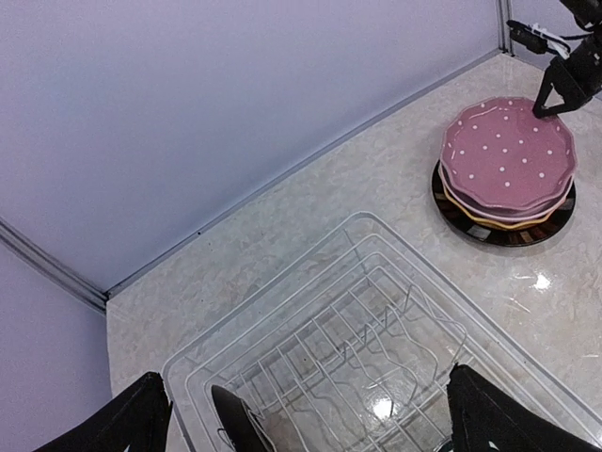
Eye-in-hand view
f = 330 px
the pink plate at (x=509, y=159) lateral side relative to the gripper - right
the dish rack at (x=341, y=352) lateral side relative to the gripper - right
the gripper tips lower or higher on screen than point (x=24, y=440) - higher
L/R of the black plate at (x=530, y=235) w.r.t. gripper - right
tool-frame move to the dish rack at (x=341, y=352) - right: 5.0 cm, down: 22.8 cm, forward: 22.3 cm
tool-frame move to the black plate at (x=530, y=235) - right: 29.3 cm, down: 8.1 cm, forward: 25.2 cm
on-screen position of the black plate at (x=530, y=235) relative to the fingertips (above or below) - above
